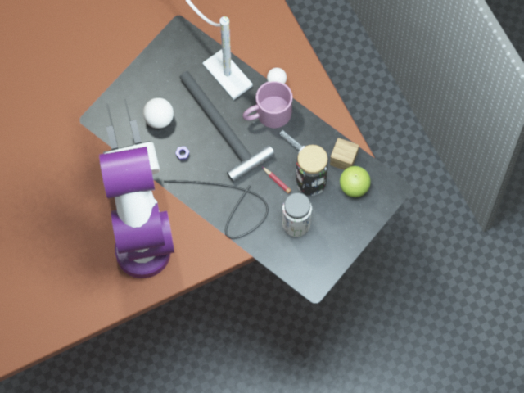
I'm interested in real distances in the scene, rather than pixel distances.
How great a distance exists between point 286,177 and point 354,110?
796 millimetres

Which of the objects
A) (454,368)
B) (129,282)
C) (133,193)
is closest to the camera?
(133,193)

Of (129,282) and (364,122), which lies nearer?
(129,282)

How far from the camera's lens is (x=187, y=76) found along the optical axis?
3.594m

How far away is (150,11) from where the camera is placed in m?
3.683

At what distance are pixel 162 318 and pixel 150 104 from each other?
74.9 cm

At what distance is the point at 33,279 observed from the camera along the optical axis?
135.85 inches

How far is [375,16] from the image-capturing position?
4.220 m

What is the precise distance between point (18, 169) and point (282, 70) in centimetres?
62.3

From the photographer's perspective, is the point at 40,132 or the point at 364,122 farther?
the point at 364,122

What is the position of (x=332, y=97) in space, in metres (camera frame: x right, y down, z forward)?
(0.157, -0.223, 3.603)

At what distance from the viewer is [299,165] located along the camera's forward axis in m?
3.408

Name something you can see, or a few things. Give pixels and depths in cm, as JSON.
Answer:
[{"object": "block", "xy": [344, 154], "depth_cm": 350.0}]

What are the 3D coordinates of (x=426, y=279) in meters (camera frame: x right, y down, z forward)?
(0.419, 0.212, 4.113)

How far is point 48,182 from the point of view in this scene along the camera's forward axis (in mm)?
3532

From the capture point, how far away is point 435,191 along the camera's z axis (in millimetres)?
4199

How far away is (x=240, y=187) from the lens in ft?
11.548

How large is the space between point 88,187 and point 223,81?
15.15 inches
